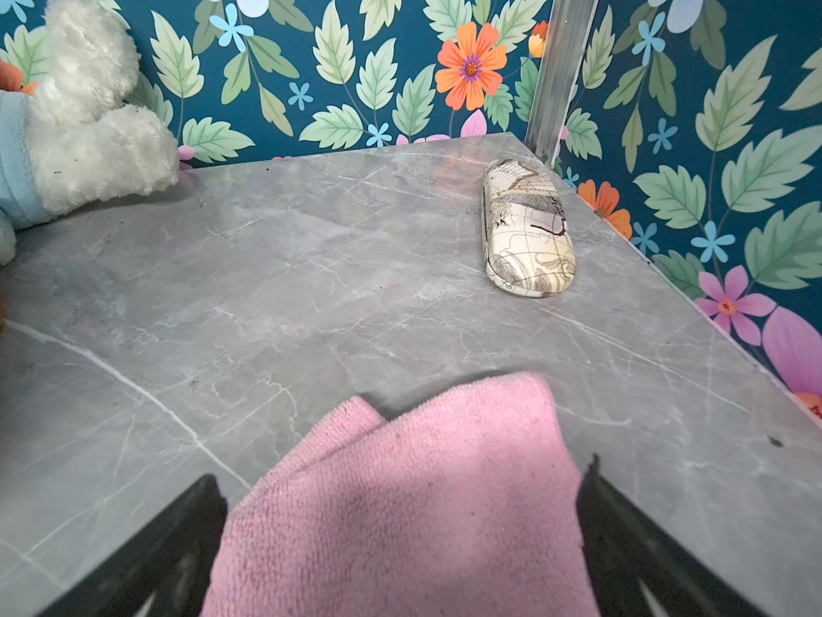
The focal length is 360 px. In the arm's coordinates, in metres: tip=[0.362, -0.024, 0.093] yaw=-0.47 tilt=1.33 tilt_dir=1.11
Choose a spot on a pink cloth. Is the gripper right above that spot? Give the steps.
Pink cloth: at (412, 516)
Spot straight below the gripper: (393, 556)
Offset right in the picture ≈ 0.007 m
Offset up in the picture ≈ 0.011 m
Picture right, in the arm's axes = (cos(yaw), sin(yaw)) = (cos(-0.47), sin(-0.47)) = (0.892, -0.453)
Picture up, in the arm's axes = (-sin(yaw), cos(yaw)) = (0.453, 0.892)
Move = offset right × picture right + offset up × picture up = 0.007 × (0.892, -0.453) + 0.011 × (0.453, 0.892) = (0.011, 0.007) m
Goal = tip + move = (0.362, -0.024) + (0.011, 0.007) = (0.373, -0.017) m
Distance to move = √(0.011² + 0.007²) = 0.013 m
Lined up (within 0.02 m)? 0.013 < 0.02, so yes
